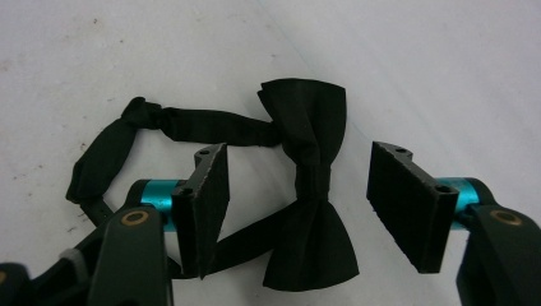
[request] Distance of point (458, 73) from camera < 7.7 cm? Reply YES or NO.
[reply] NO
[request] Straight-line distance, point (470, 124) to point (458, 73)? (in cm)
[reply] 3.2 cm
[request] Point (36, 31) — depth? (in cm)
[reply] 15.5 cm
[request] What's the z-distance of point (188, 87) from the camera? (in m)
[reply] 0.152 m
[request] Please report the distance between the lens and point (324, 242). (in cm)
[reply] 12.1 cm
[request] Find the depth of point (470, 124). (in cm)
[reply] 15.4 cm
